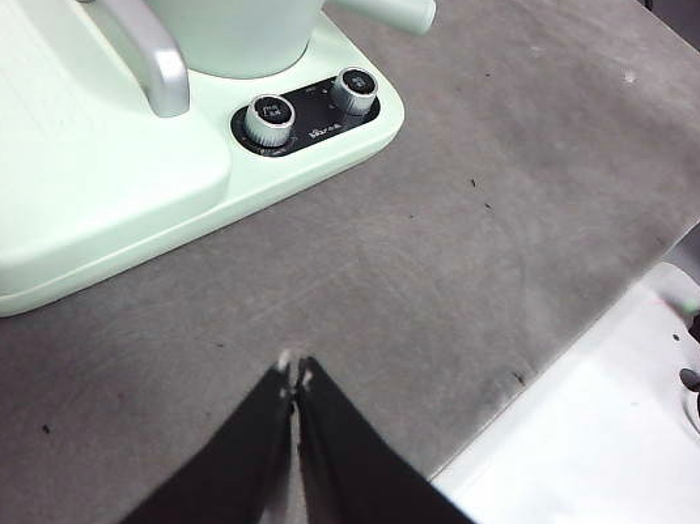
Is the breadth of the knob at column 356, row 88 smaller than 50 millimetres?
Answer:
yes
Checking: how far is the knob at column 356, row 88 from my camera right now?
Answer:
Somewhere near 452 millimetres.
